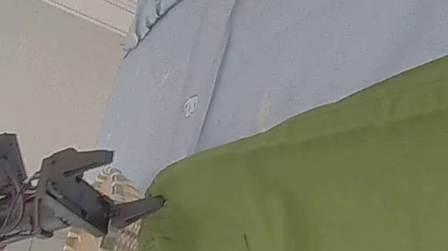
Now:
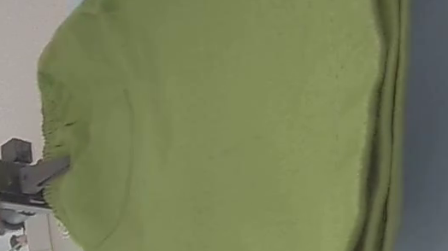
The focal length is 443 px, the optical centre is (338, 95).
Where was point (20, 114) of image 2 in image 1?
hidden
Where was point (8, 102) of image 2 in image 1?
out of view
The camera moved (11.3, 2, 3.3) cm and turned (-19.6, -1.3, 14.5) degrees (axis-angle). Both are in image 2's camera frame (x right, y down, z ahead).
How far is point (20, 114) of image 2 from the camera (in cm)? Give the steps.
In image 1: hidden, so can't triangulate
Depth by eye: about 257.2 cm
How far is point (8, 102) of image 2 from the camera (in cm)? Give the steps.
In image 1: out of view, so can't triangulate
Depth by eye: about 247.9 cm
